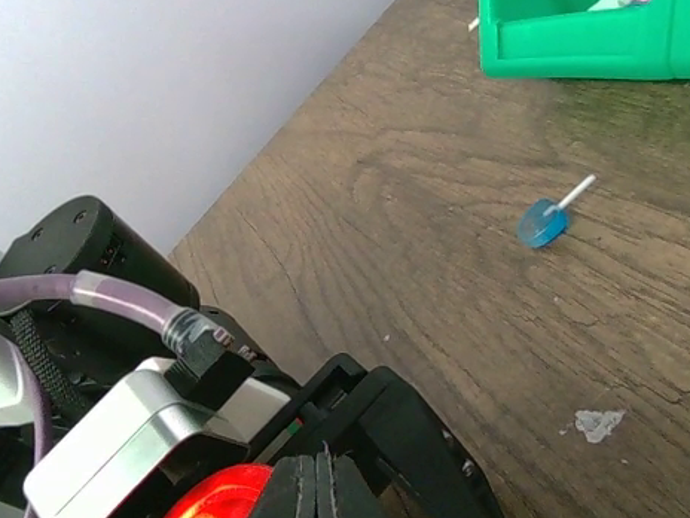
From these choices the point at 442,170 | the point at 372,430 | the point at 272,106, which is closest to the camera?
the point at 372,430

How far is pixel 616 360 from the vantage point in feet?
0.705

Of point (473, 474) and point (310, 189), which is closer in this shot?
point (473, 474)

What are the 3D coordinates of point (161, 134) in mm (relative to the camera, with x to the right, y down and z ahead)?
(-207, -140, 646)

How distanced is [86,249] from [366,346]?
0.545ft

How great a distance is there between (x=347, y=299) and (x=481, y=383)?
0.123 m

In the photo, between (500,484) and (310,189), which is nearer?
(500,484)

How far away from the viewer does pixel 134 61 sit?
0.608 m

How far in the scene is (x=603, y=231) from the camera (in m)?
0.254

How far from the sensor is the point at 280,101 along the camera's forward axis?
0.678 meters

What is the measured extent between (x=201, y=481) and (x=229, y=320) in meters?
0.152

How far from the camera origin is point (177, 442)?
12.4 cm

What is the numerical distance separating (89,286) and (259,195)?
0.406 metres

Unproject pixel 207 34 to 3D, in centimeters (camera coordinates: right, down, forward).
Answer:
(-14.9, -24.1, 62.4)

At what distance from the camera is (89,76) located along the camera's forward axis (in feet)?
1.962

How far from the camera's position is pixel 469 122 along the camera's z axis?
0.378 metres

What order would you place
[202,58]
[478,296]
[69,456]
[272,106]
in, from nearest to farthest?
[69,456]
[478,296]
[202,58]
[272,106]

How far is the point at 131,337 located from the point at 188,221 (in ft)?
1.662

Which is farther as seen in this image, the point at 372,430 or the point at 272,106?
the point at 272,106

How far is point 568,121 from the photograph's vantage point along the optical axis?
0.314 m

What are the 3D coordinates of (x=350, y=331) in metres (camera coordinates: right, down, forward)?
(0.003, 0.042, 0.333)

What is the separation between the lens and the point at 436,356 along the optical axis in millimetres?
276

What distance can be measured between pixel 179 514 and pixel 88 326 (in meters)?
0.099
